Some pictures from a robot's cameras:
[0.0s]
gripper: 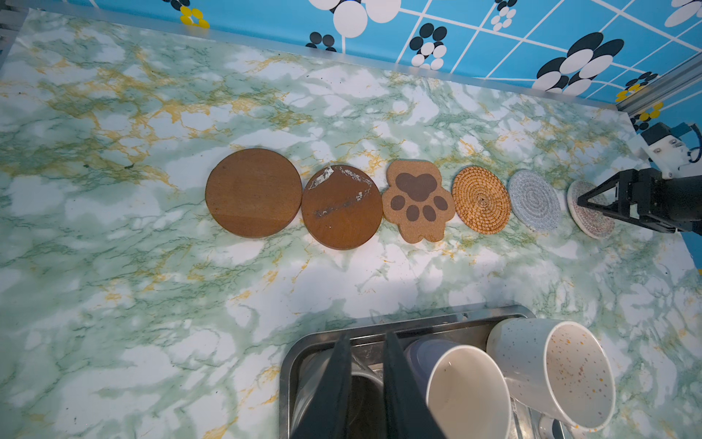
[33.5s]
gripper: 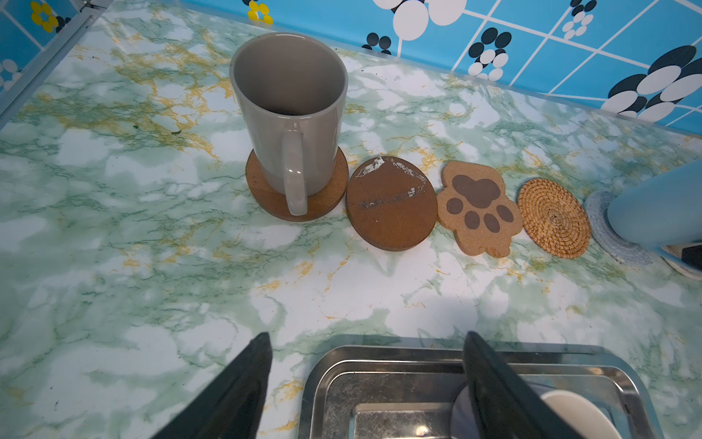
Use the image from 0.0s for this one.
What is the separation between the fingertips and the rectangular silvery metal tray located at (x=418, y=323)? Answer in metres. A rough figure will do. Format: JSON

{"result_m": 0.24}

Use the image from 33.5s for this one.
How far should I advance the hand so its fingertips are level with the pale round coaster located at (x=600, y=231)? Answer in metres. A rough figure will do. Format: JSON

{"result_m": 0.22}

